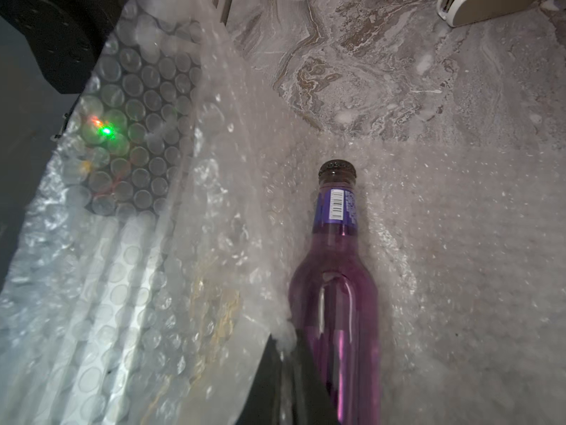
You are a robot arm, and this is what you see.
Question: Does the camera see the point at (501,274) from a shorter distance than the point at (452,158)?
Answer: Yes

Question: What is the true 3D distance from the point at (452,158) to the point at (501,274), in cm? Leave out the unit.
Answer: 9.5

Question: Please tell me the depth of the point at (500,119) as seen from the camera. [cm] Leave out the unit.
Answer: 21.7

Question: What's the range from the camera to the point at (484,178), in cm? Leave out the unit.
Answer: 19.5

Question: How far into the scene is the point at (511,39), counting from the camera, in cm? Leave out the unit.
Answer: 25.5

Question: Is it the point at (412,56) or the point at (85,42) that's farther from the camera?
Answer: point at (412,56)

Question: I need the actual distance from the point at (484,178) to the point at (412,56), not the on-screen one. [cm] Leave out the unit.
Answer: 15.4

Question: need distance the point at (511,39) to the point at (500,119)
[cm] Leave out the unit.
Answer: 11.6

